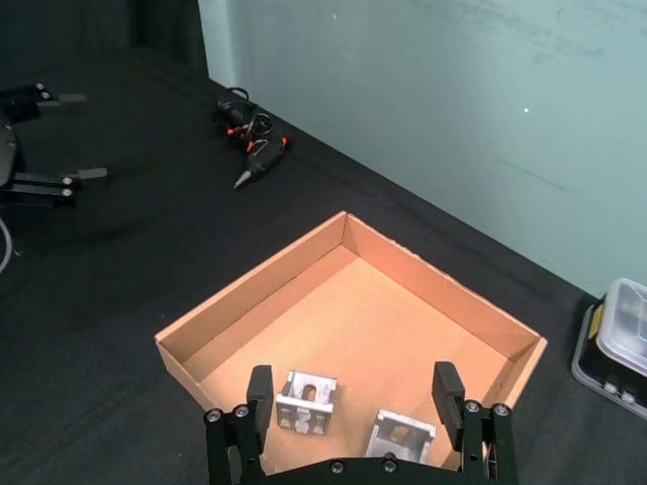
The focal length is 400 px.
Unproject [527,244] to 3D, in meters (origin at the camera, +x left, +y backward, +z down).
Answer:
(-0.367, -0.710, 0.001)

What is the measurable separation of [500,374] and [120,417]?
0.282 metres

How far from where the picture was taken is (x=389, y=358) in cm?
31.5

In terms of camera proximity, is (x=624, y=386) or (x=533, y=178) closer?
(x=624, y=386)

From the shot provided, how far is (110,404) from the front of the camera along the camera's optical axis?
26.8 cm

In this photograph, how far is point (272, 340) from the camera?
1.033 ft

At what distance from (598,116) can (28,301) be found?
69.5 cm

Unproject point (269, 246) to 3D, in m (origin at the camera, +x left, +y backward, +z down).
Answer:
(0.052, -0.393, 0.003)

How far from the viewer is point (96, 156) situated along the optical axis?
467mm

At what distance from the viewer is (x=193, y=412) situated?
0.270 metres

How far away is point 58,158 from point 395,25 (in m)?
0.565

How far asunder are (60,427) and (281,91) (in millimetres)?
870

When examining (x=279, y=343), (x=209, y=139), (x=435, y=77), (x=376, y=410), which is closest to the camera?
(x=376, y=410)

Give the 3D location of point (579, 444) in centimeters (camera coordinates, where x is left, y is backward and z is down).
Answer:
(-18.5, -28.4, 14.5)

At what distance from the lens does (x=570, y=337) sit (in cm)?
35.2

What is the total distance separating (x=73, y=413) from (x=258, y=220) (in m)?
0.230

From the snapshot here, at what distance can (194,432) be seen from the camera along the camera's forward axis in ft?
0.853

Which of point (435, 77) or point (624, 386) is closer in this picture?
point (624, 386)

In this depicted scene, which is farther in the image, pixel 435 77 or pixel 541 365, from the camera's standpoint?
pixel 435 77

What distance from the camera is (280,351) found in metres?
0.309

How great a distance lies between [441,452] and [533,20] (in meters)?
0.570

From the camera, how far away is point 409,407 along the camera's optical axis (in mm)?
288

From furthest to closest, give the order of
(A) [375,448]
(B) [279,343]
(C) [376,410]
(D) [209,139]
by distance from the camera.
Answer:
1. (D) [209,139]
2. (B) [279,343]
3. (C) [376,410]
4. (A) [375,448]
